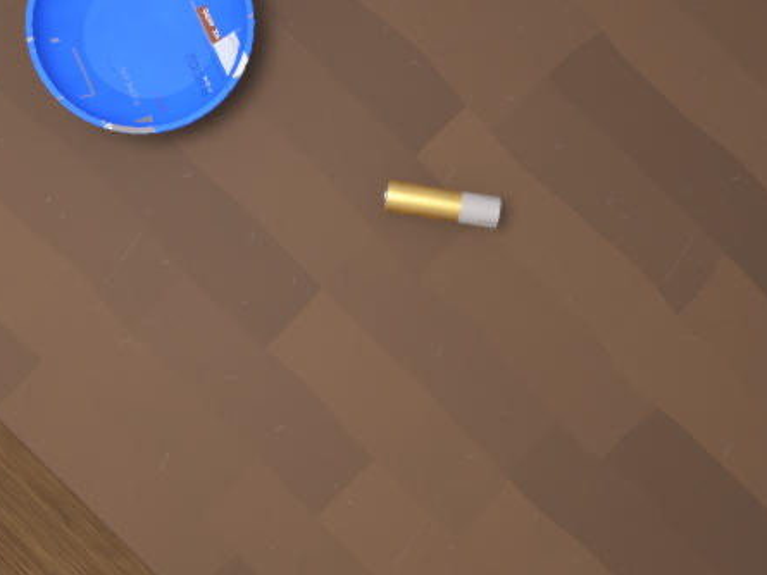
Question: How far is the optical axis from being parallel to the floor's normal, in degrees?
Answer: 3°

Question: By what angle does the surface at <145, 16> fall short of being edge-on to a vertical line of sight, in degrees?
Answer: 90°

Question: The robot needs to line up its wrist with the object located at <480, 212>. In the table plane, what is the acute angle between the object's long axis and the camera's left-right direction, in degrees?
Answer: 9°

